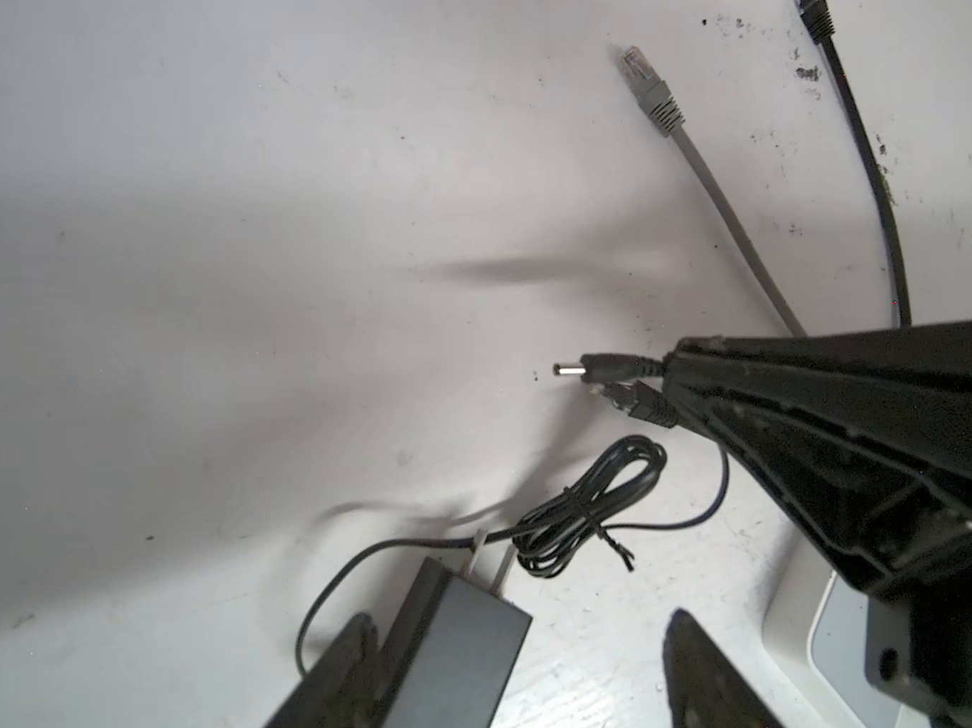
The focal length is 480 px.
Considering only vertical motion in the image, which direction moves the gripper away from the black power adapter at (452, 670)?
Up.

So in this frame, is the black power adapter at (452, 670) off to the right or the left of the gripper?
Left.

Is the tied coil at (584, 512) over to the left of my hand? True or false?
False.

